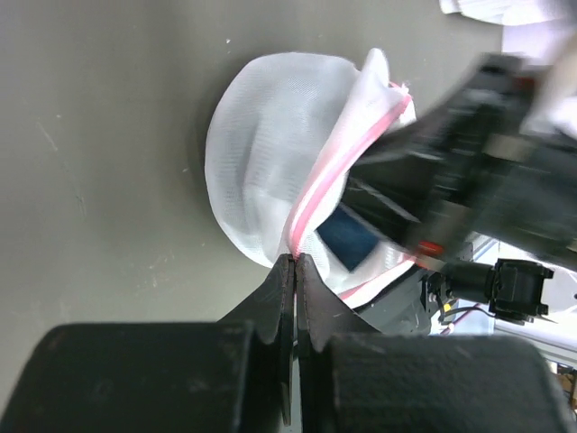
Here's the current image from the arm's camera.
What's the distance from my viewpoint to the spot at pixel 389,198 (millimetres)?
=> 205 millimetres
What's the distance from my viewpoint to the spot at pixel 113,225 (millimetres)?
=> 195 millimetres
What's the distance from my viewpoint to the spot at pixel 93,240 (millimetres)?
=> 189 millimetres
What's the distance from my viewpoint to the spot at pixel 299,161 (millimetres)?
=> 184 millimetres
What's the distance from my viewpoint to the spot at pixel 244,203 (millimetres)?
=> 187 millimetres
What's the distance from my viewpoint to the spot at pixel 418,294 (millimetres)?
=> 506 millimetres
